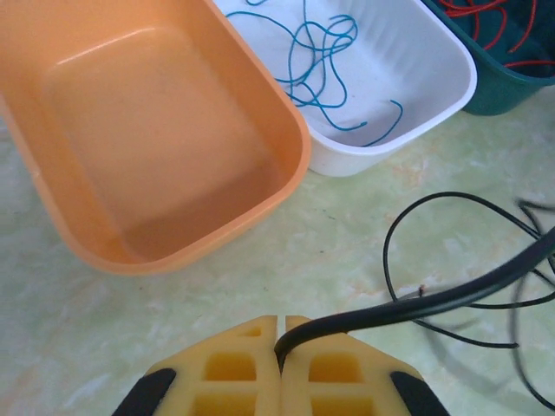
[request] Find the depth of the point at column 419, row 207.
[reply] 29.2 centimeters.
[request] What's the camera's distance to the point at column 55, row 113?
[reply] 28.0 centimeters.
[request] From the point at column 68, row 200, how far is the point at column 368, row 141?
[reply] 23.9 centimeters.
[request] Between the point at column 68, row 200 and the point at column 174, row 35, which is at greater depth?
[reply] The point at column 174, row 35.
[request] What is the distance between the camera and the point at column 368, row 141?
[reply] 30.5 centimeters.
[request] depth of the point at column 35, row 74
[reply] 27.9 centimeters.
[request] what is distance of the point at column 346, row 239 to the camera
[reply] 27.4 centimeters.
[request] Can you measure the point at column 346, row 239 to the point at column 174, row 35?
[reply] 24.5 centimeters.
